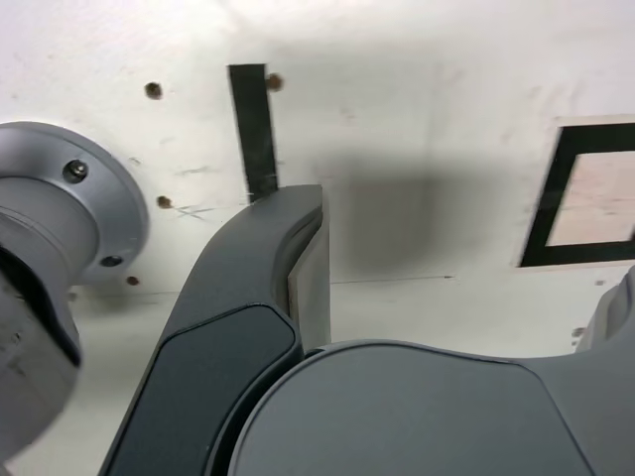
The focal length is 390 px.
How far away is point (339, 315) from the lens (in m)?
0.293

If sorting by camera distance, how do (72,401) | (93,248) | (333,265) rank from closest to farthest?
(93,248), (333,265), (72,401)

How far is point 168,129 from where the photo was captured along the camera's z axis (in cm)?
20.9

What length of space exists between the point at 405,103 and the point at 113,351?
27.6 cm

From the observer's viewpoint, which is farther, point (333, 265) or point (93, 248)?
point (333, 265)

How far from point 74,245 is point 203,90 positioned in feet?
0.355

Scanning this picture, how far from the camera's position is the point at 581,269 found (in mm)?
283

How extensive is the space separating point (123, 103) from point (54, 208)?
6.6 cm

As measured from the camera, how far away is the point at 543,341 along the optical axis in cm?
32.5

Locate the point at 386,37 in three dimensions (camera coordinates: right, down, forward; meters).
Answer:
(0.036, -0.100, 0.192)

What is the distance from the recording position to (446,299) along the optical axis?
0.291 metres

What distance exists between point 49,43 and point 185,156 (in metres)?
0.079

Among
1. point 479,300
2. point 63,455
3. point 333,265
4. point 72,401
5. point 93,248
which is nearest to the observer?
point 93,248

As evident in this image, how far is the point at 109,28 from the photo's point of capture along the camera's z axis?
18.2cm

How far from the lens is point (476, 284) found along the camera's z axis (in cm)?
28.5

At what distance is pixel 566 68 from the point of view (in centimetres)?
20.6

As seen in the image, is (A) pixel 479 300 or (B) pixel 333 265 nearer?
(B) pixel 333 265

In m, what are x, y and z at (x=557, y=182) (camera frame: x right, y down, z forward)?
(0.154, -0.035, 0.243)

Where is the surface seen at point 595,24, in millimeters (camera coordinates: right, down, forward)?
(142, -108, 195)

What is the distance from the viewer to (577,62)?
0.205 meters

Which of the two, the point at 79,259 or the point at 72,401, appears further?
the point at 72,401

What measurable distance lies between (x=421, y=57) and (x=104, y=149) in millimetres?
177

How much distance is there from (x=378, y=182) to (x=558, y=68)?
0.368 feet
